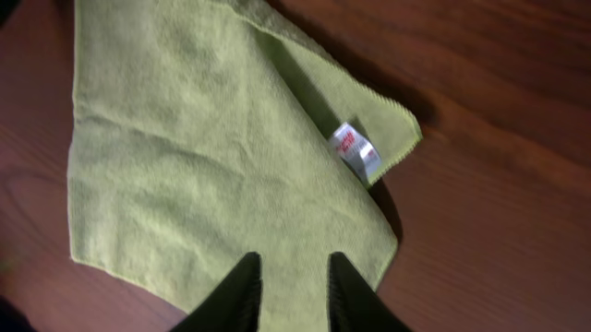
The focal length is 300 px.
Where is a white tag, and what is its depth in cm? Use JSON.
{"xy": [354, 148], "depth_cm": 20.8}
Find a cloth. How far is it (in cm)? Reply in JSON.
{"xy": [210, 178], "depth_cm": 24.5}
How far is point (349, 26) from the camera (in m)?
0.20
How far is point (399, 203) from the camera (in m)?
0.21
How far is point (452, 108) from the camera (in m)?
0.19
